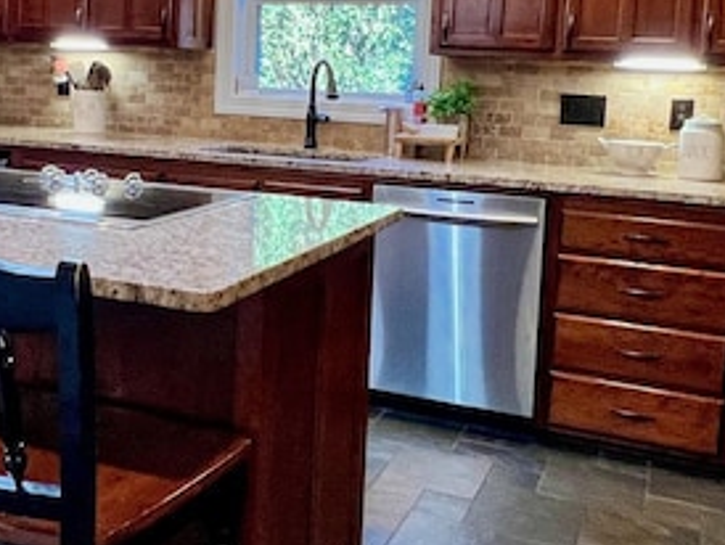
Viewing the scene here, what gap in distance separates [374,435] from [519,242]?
882 millimetres

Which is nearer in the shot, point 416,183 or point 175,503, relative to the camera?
point 175,503

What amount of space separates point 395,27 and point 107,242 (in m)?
2.64

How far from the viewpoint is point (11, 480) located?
47.7 inches

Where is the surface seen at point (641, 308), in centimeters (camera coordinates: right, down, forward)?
(94, 10, 319)

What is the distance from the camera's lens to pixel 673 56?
10.9 ft

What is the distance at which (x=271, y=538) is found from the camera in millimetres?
1773

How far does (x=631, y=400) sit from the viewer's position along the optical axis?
3258 millimetres

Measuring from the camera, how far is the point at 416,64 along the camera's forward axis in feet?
12.9

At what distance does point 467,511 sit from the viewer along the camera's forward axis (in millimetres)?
2845

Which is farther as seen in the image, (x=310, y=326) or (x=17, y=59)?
(x=17, y=59)

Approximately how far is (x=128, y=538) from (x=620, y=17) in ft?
9.07

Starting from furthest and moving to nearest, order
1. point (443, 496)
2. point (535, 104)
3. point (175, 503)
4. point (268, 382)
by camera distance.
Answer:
point (535, 104) → point (443, 496) → point (268, 382) → point (175, 503)

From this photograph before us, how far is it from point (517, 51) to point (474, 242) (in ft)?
2.66

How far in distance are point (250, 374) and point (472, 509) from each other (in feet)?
4.73

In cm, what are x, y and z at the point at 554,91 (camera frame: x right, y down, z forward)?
(80, -78, 375)

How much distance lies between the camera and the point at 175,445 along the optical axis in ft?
5.17

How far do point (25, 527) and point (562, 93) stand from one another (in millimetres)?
3018

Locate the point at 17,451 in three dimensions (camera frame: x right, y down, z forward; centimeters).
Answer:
(-46, 24, 118)

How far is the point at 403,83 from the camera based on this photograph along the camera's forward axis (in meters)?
4.01

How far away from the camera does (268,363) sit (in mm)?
1662

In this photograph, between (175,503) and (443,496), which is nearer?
(175,503)

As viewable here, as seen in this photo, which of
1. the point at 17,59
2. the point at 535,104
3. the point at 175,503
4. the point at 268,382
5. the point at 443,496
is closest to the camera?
the point at 175,503
